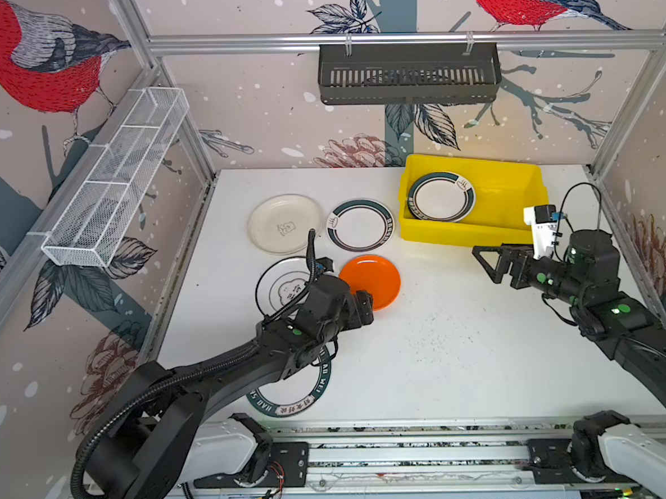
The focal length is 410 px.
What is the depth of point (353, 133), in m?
1.208
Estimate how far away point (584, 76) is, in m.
1.062
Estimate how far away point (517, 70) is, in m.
1.059
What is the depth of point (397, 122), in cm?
118.3
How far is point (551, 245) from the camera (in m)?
0.692
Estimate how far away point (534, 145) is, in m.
1.240
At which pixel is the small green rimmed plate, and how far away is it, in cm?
(358, 225), 111.0 cm
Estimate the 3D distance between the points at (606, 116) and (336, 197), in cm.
79.9
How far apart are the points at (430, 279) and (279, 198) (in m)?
0.482
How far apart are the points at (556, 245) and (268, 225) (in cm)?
73.6
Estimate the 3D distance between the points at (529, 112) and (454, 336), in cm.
66.0
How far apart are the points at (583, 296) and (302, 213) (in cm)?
75.2
